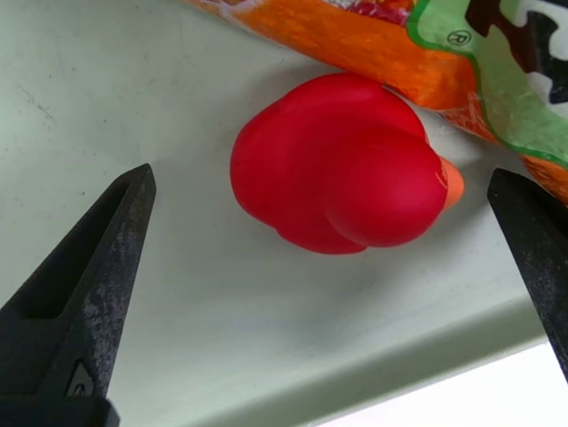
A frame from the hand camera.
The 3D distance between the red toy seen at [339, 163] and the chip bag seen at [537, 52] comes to 4 centimetres.
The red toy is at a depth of 10 centimetres.
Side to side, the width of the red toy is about 4 centimetres.
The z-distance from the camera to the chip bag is 7 centimetres.
